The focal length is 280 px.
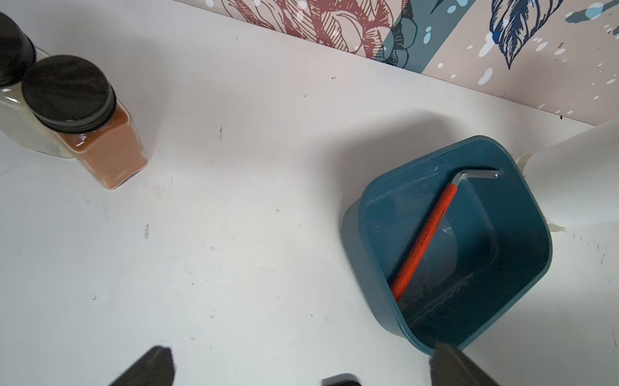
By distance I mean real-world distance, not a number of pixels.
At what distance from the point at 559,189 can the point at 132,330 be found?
1.665 ft

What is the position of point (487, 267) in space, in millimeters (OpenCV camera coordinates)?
(231, 91, 368)

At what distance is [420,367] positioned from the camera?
1.002 feet

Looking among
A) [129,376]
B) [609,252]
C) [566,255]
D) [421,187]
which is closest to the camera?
[129,376]

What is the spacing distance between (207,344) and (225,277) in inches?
2.13

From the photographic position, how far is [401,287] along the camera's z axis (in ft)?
0.999

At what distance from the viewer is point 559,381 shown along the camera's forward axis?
0.370m

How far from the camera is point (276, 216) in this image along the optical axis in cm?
29.6

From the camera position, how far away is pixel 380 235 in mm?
332

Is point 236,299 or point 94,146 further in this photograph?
point 236,299

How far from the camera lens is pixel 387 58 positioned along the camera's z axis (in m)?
0.424

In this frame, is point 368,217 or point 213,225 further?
point 368,217

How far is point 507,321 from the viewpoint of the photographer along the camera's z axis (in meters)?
0.366

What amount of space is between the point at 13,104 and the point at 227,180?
158mm

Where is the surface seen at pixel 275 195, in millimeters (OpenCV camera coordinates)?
(-37, 3, 302)

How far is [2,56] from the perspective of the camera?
0.157 meters

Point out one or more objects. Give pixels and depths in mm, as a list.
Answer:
- red-sleeved hex key [427, 235]: 337 mm

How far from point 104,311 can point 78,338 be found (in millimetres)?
23
